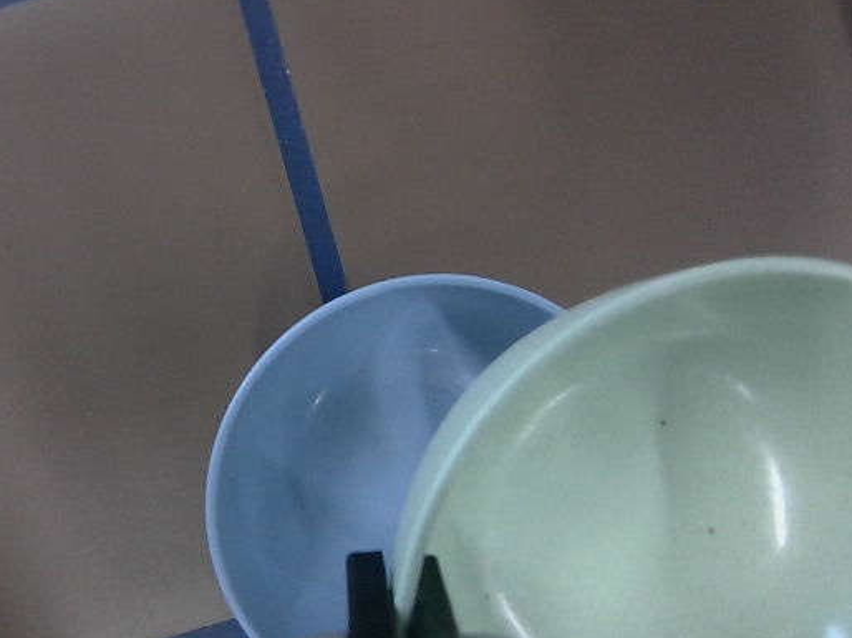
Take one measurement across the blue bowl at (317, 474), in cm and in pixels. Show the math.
Real size ≈ 11.5 cm
Edges: (229, 605), (450, 275)
Apparent size = √((450 − 229)² + (605 − 275)²) = 397 px
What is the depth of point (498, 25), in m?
0.27
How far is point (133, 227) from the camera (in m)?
0.27
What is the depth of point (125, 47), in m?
0.27
